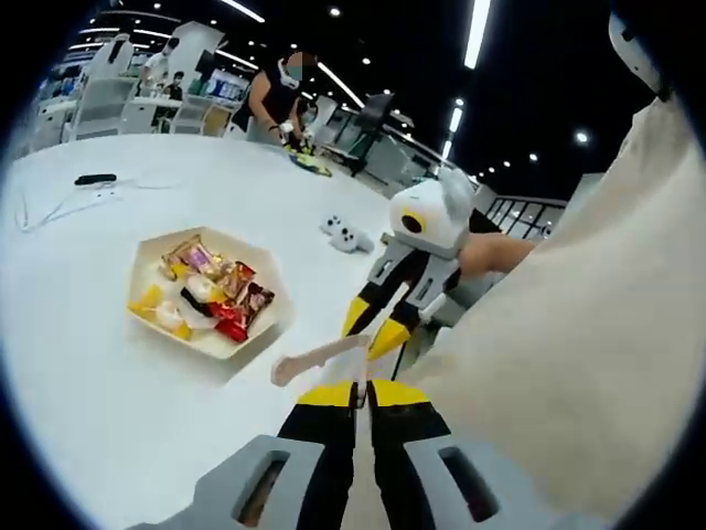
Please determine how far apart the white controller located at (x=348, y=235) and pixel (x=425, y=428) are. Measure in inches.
Around 20.2 inches, point to point.
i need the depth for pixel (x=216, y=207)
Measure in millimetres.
419 millimetres or so.
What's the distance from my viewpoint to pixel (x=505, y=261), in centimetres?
About 28.2 centimetres from the camera.
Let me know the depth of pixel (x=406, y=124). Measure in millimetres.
The depth is 4837 millimetres.
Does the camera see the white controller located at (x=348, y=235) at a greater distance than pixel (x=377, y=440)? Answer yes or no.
Yes.
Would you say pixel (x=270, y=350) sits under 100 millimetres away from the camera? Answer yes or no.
No.
